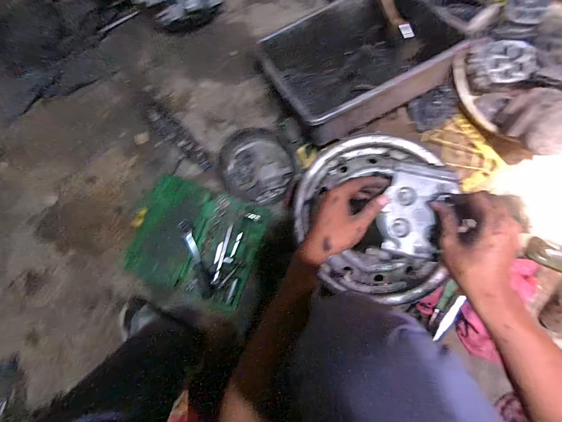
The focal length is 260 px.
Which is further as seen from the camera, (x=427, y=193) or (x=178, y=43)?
(x=178, y=43)

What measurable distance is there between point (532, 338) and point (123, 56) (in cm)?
94.4

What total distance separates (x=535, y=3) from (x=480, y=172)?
1.271 feet

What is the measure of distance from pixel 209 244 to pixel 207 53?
0.532 metres

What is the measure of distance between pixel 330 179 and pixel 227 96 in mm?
407

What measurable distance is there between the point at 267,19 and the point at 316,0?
147 millimetres

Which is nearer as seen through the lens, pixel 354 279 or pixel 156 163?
pixel 354 279

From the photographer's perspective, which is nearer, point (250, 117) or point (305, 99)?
point (305, 99)

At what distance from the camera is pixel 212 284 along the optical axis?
0.643m

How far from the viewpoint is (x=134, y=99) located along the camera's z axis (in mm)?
688

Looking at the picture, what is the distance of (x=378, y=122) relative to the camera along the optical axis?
0.715m

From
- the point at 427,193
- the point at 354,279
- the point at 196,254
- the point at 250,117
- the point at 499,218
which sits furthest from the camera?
the point at 250,117

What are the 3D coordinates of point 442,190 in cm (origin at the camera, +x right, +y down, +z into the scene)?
(23.0, -2.9, 37.2)

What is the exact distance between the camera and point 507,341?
286 mm

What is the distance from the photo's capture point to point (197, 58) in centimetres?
73.0

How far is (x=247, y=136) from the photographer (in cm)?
67.4

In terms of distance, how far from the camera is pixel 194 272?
0.641m

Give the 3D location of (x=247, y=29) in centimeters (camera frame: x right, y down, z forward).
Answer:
(-9.5, -51.2, 73.9)

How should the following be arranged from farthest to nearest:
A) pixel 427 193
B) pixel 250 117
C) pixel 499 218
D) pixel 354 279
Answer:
pixel 250 117 > pixel 354 279 > pixel 427 193 > pixel 499 218

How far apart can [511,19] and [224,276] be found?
91.5cm

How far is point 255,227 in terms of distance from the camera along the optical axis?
0.679m

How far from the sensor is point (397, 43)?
65.6 centimetres

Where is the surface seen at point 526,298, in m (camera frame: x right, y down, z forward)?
(0.582, 0.207, 0.619)
